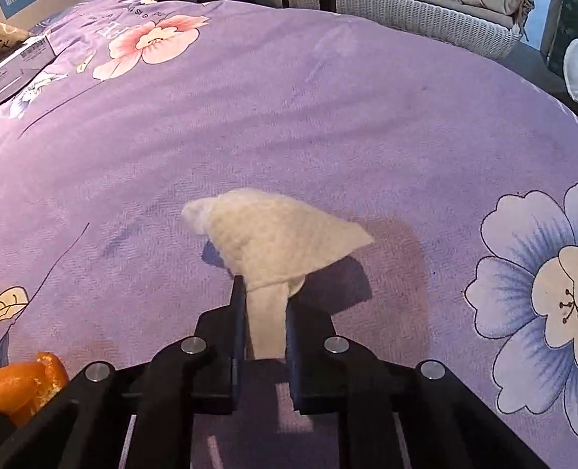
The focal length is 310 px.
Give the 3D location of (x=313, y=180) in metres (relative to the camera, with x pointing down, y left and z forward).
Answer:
(-0.028, -0.013, 0.161)

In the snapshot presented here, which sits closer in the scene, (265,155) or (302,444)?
(302,444)

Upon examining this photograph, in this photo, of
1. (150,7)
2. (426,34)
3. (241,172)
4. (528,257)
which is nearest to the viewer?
(528,257)

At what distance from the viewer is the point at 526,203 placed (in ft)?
0.446

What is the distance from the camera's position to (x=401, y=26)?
34.68 inches

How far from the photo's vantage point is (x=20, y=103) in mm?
308

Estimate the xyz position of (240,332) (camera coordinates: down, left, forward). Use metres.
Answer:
(0.030, 0.014, 0.090)

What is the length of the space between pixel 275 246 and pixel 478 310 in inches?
3.75

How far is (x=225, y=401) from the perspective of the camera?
0.218 feet

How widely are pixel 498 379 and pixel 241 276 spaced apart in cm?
11.9

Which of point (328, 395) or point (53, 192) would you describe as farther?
point (53, 192)

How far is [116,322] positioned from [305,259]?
0.311 feet

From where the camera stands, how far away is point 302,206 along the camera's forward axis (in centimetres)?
12.1

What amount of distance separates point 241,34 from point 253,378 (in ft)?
0.943

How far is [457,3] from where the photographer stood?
74.1 centimetres

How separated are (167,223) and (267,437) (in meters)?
0.114

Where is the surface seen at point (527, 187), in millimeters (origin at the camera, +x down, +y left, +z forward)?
(-23, -137, 140)

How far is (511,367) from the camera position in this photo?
103 mm

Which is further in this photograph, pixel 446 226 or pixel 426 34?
pixel 426 34

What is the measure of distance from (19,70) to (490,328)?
69.2 centimetres

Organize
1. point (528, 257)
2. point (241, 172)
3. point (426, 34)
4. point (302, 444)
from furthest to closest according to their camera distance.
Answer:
point (426, 34), point (241, 172), point (528, 257), point (302, 444)

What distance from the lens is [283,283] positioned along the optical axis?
106 millimetres

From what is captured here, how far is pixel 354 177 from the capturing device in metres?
0.159
